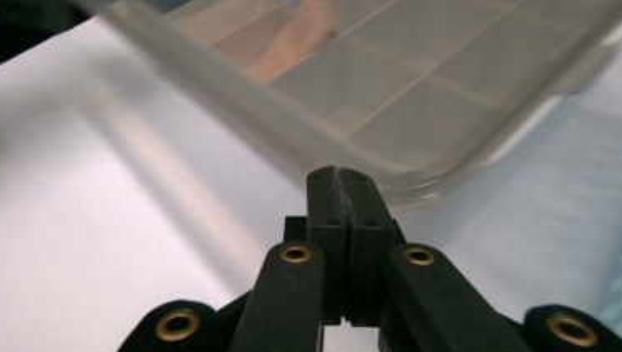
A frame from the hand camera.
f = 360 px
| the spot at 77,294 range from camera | 20.1 centimeters |
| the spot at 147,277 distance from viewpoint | 20.2 centimeters |
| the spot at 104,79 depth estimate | 32.4 centimeters |
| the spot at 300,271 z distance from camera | 6.7 centimeters |
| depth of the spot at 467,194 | 21.0 centimeters |
